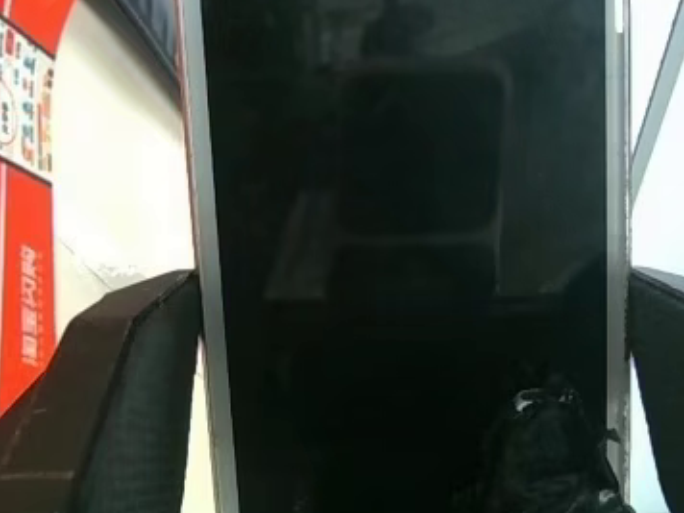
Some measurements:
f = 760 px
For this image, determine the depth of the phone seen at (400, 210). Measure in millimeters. 96 mm
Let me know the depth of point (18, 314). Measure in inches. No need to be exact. 9 in
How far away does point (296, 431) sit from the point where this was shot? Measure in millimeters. 101 mm
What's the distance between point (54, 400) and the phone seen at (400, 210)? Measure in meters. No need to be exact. 0.05 m
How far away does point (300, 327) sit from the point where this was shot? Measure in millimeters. 99 mm
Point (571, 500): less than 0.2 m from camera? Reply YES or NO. YES
